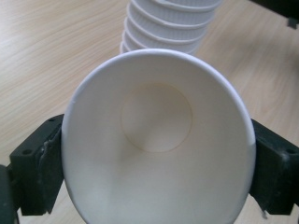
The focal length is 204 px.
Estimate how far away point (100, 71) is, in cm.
7.6
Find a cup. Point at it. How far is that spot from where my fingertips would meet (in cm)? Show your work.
Where the fingertips would meet: at (145, 125), depth ~ 11.4 cm
Cup: at (157, 144), depth ~ 11.2 cm
Forward = object depth - fingertip depth = 11.2 - 11.4 = -0.2 cm
Right of the fingertips ~ 0.7 cm
Down from the fingertips ~ 1.0 cm
Total distance = sqrt(forward**2 + right**2 + down**2) = sqrt((-0.2)**2 + 0.7**2 + 1.0**2) = 1.2 cm
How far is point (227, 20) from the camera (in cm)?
40.5
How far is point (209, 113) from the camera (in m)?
0.09
